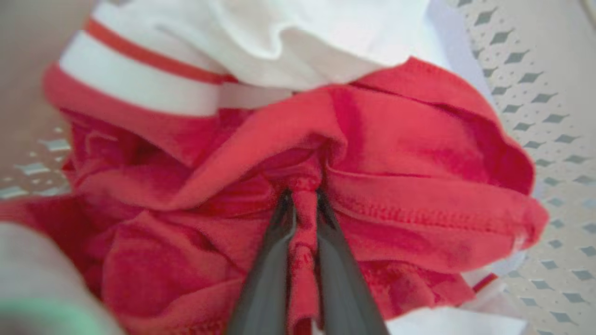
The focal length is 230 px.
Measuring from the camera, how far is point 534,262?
127 mm

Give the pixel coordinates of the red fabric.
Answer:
[396, 153]

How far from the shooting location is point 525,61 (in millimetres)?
101

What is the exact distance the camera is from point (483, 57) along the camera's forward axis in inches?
4.46

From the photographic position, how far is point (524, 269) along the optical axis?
0.131 m

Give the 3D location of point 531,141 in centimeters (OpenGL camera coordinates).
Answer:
(12.8, 2.0, -11.9)

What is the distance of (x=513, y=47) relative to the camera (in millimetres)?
101

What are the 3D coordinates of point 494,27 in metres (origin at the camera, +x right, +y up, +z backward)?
(0.093, 0.071, -0.102)

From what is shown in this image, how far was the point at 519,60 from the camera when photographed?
0.337ft

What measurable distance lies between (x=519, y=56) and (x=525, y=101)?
0.024 metres

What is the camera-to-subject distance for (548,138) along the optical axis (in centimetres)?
11.1

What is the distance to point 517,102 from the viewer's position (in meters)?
0.114
